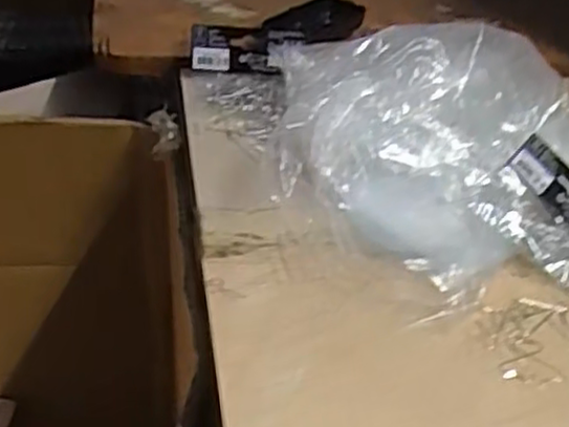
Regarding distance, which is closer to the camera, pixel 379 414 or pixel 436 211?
pixel 379 414

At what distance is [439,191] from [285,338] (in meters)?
0.171

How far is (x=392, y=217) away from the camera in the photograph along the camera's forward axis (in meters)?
0.519

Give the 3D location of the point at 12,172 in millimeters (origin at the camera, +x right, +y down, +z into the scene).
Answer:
(-232, -34, 654)

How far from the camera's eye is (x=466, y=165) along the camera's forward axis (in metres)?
0.533

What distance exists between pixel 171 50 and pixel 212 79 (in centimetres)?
5.7

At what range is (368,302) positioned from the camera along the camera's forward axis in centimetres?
45.7

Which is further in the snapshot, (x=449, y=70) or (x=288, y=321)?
(x=449, y=70)

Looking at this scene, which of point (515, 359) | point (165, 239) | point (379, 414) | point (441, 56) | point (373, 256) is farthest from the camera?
point (165, 239)

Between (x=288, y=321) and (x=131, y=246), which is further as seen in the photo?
(x=131, y=246)

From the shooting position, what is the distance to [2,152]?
64.1cm

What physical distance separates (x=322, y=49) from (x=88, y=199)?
24.2 cm

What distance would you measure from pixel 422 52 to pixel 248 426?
30.6 cm

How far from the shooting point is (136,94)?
28.53 inches

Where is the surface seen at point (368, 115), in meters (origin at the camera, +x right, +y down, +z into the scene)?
(0.058, -0.067, 0.535)

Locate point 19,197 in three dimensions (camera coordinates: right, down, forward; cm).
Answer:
(-23.2, -1.3, 67.0)

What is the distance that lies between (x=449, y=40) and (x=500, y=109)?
0.232 feet

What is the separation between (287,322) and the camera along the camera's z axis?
0.436 meters

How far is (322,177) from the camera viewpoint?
0.522m

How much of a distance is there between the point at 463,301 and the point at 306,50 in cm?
27.3

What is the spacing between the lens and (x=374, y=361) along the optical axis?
42.2cm

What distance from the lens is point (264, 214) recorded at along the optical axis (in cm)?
51.0

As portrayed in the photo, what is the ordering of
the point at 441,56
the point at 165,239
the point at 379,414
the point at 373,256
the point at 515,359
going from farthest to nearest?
the point at 165,239
the point at 441,56
the point at 373,256
the point at 515,359
the point at 379,414
